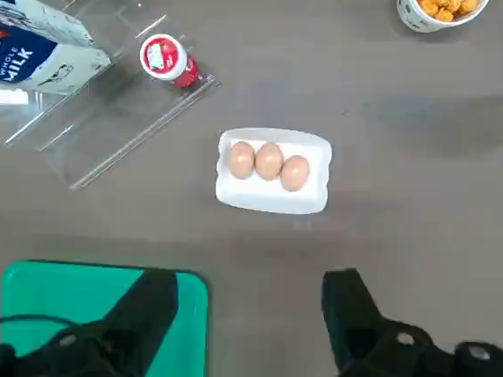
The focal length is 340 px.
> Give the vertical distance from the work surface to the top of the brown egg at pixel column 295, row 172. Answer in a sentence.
Its top is 0.037 m up.
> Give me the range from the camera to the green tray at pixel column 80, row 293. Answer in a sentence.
It's about 0.569 m away.
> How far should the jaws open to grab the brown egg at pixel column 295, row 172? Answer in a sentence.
I'd put it at 0.040 m.
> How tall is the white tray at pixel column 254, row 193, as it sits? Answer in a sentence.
Its top is 0.033 m up.
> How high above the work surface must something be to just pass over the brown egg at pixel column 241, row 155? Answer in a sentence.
It reaches 0.038 m.
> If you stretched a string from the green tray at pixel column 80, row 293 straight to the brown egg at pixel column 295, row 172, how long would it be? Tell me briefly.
About 0.416 m, straight-line.
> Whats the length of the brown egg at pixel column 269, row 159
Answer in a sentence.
I'd put the brown egg at pixel column 269, row 159 at 0.056 m.
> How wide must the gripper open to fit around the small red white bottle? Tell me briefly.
0.053 m
